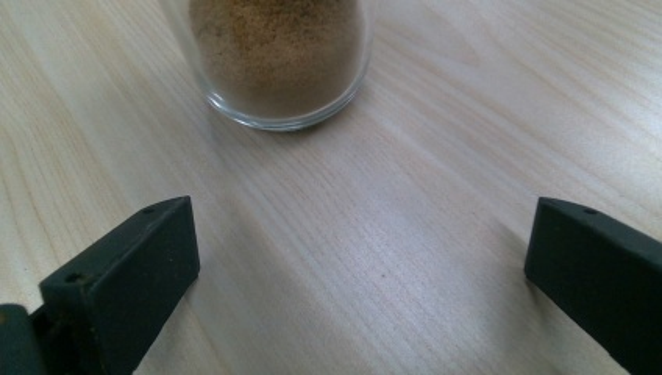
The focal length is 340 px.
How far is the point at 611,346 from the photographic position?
48 millimetres

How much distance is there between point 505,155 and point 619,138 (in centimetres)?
3.0

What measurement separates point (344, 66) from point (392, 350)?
0.185 ft

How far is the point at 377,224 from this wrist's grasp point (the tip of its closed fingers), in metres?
0.040

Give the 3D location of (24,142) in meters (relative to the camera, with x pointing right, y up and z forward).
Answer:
(-0.074, 0.011, 0.082)

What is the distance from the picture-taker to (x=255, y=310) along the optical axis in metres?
0.064

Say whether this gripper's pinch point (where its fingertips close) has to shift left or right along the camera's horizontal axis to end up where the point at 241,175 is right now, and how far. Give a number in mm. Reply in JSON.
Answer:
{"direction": "left", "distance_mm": 29}

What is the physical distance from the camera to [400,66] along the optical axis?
3.69 inches

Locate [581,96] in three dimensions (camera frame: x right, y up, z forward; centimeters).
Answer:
(6.7, 2.4, 8.9)

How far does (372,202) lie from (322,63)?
0.031 m

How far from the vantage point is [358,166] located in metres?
0.079

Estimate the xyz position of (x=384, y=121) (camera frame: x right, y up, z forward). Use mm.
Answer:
(14, 17, 85)

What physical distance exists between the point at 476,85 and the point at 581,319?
0.202ft

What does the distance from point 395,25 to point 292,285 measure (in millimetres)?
81

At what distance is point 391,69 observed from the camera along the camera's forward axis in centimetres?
9.3

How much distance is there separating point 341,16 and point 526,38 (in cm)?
6.6

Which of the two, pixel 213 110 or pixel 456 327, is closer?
pixel 456 327

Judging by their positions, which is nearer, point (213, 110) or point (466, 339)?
point (466, 339)

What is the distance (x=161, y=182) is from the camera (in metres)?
0.077

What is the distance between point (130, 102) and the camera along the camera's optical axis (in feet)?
0.287

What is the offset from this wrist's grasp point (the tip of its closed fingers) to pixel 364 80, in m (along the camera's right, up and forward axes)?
(0.000, 0.035, -0.021)

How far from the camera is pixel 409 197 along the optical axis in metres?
0.075

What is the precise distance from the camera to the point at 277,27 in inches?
2.49

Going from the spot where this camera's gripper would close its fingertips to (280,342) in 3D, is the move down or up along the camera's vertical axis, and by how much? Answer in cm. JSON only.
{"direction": "down", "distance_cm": 2.2}
